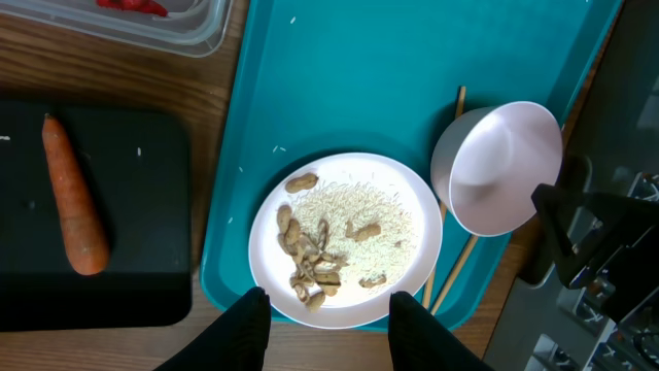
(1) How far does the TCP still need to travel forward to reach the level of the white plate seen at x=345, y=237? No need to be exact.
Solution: 7 inches
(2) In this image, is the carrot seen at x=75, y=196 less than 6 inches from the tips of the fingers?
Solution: nope
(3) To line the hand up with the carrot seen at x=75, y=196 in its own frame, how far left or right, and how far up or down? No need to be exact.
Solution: left by 8 inches, down by 2 inches
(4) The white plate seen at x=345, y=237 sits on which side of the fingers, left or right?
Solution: right
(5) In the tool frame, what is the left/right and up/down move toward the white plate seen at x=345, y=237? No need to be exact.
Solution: right by 1 inch, down by 4 inches
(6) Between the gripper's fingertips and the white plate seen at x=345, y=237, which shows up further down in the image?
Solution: the gripper's fingertips
